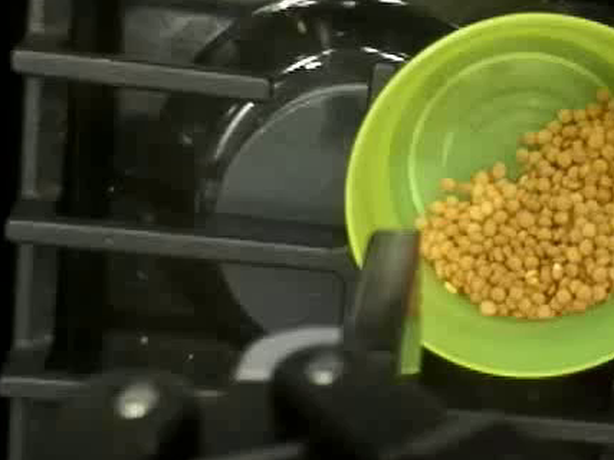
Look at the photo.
Would you say the point at (210, 166) or the grains at (552, 226) is farther from the camera? Tell me briefly. The point at (210, 166) sits farther back.
What's the range from the camera to the point at (573, 101)? Roughly is fine. Tell me briefly. Its depth is about 0.35 m.
What distance separates the grains at (552, 226) from the point at (97, 209)? Roughly is fine. Tell me briefly. ~0.19 m
I need to know which of the point at (97, 209) and the point at (535, 278) is farther from the camera. Tell me briefly. That's the point at (97, 209).
Does the camera see the point at (568, 125) from a shorter distance than the point at (282, 22)? (yes/no) Yes.
Distance from the point at (568, 125) to the point at (210, 166)? Roughly is fine. Tell me briefly. 0.14 m
